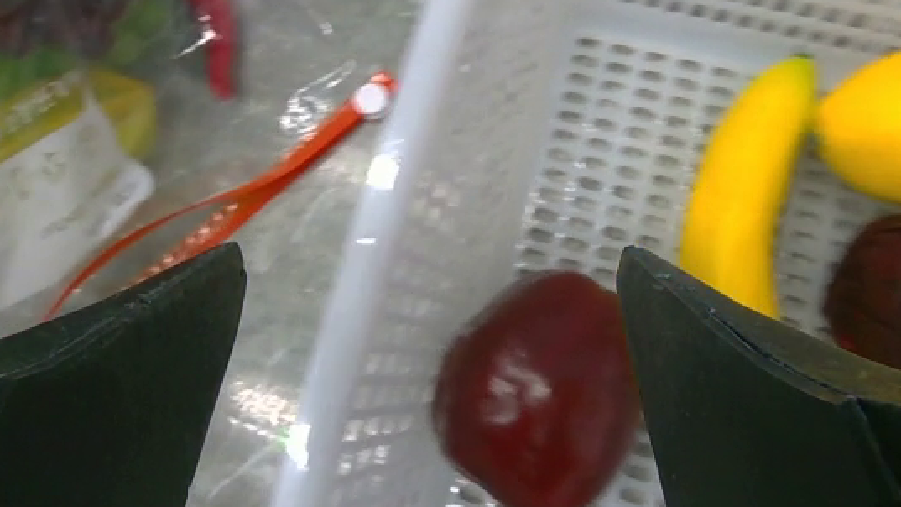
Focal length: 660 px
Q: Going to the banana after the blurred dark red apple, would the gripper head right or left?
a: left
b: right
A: b
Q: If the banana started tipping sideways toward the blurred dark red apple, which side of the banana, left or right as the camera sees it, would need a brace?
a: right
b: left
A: b
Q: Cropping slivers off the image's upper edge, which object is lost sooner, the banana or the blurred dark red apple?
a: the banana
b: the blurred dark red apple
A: a
